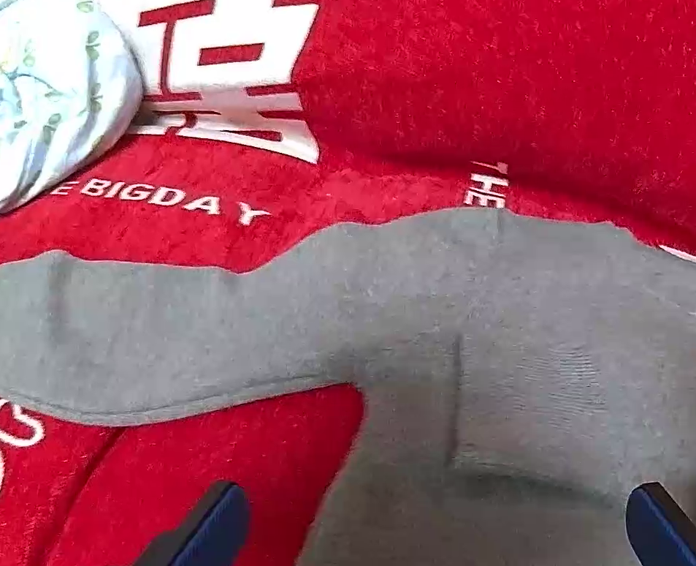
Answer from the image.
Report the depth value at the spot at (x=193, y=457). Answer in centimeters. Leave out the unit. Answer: 19.5
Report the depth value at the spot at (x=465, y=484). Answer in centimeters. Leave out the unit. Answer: 16.2
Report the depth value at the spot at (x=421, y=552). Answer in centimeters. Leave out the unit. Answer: 14.4
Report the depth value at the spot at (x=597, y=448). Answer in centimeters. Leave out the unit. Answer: 16.4
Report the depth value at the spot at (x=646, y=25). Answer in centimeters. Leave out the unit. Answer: 23.3
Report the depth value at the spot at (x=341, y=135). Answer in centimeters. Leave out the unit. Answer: 41.3
